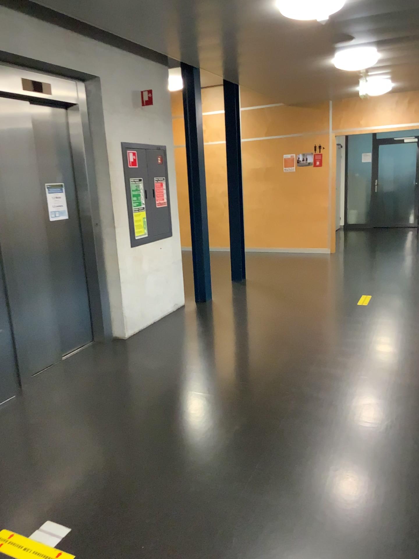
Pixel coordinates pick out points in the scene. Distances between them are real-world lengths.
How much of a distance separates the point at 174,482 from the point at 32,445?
0.91m

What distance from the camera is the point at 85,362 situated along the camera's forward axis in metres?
3.81

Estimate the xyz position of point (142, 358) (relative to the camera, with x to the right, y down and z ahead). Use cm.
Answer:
(-56, 71, 388)

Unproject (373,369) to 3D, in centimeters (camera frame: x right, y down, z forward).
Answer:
(120, 70, 339)

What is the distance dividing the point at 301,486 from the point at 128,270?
276 centimetres

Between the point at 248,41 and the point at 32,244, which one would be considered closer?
the point at 32,244

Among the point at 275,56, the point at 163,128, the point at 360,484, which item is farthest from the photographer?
the point at 163,128

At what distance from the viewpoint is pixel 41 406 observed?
3070mm

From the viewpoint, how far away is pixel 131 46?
412 cm

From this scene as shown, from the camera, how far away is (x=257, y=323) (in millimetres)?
4535

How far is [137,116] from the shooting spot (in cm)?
446

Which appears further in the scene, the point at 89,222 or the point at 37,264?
the point at 89,222

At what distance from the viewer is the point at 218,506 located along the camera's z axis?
2.06 metres

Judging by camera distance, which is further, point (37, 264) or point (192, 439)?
point (37, 264)

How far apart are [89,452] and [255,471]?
91 cm

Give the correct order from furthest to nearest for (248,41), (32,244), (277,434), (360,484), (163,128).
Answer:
1. (163,128)
2. (248,41)
3. (32,244)
4. (277,434)
5. (360,484)

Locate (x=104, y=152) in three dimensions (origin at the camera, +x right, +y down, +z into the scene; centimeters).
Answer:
(-91, -105, 405)

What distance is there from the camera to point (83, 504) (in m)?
2.13

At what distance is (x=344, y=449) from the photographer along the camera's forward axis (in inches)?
95.6

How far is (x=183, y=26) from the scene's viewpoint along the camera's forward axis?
11.3 ft

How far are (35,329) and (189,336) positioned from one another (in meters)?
1.41

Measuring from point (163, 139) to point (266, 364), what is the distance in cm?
269

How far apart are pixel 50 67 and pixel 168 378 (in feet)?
8.14
